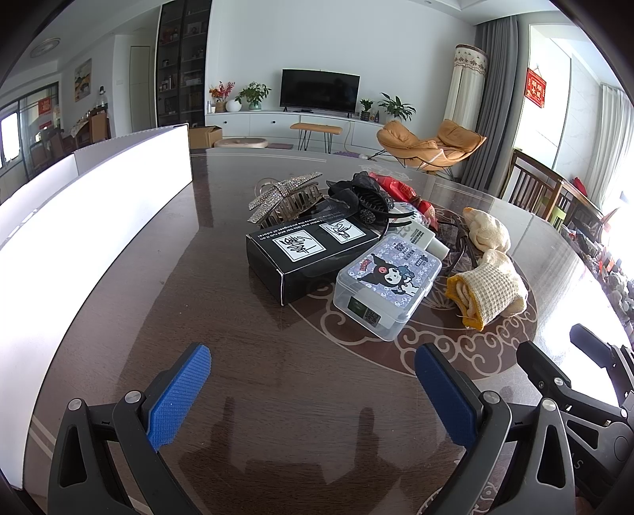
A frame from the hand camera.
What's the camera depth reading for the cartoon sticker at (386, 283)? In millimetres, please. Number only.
168
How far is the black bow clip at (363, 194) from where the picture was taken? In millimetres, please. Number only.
245
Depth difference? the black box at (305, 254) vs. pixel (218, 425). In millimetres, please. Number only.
67
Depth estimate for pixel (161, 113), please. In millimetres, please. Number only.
2333
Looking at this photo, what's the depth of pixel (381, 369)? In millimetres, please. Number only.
154
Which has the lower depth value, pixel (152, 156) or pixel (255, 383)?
pixel (255, 383)
